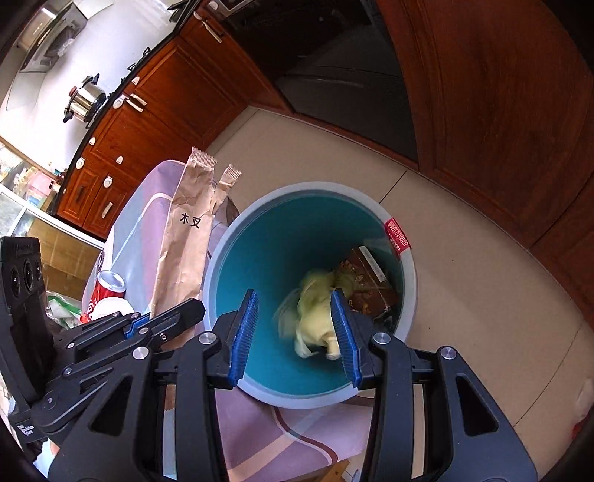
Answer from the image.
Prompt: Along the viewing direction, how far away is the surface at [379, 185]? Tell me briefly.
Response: Its depth is about 0.68 m.

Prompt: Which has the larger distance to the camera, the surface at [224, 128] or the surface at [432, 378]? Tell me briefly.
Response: The surface at [224, 128] is the more distant one.

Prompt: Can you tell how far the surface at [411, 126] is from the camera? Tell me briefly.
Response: Looks like 0.42 m.

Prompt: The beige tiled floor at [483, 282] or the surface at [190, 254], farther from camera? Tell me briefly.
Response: The beige tiled floor at [483, 282] is the farther one.

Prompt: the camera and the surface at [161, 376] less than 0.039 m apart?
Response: no

